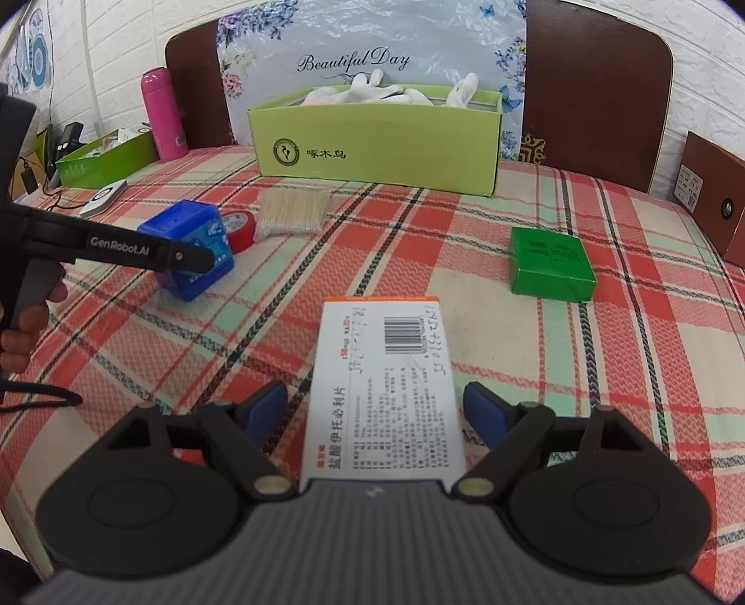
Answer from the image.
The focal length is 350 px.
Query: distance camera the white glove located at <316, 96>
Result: Roughly 37.1 cm
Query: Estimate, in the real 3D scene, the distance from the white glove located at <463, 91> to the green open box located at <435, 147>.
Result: Roughly 11.5 cm
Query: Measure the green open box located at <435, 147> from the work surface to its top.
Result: Roughly 8.6 cm
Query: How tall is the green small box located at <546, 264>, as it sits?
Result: Roughly 1.8 cm
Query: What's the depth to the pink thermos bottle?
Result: Roughly 46.7 cm
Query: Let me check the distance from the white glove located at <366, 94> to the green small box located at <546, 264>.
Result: Roughly 30.1 cm
